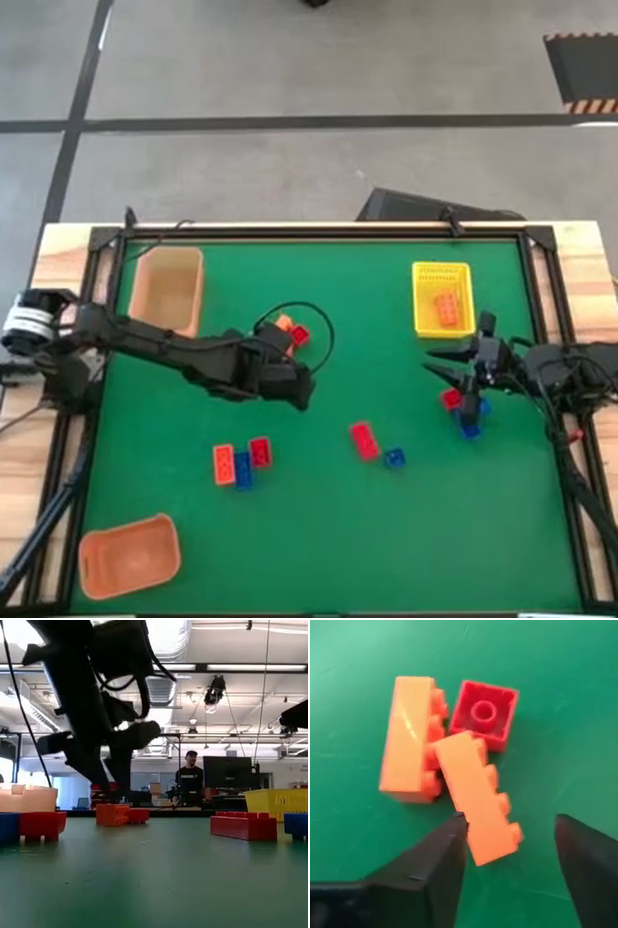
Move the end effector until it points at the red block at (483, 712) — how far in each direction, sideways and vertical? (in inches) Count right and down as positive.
[-0.5, -1.4]
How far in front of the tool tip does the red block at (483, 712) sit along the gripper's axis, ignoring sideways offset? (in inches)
2.8
